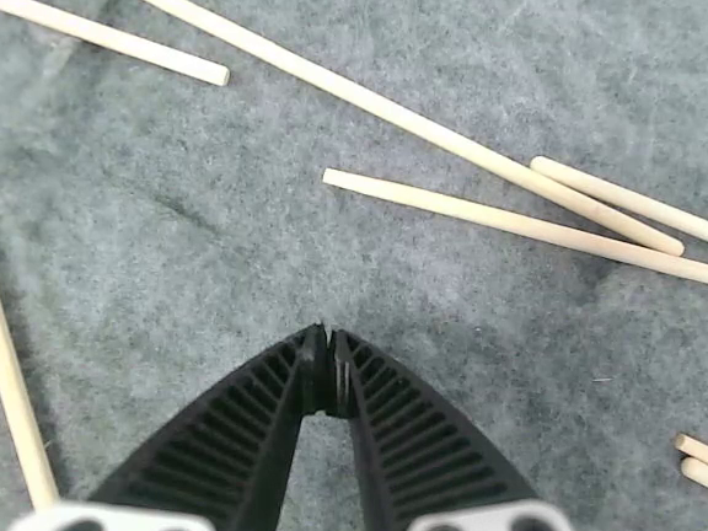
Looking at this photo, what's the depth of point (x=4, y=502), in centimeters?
13.9 cm

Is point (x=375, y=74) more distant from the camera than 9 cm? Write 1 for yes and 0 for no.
1

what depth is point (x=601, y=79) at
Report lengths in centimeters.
17.8 cm

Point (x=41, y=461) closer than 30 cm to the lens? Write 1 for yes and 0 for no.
1

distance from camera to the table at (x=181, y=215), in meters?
0.157 m

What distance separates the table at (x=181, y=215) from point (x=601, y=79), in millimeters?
137 mm

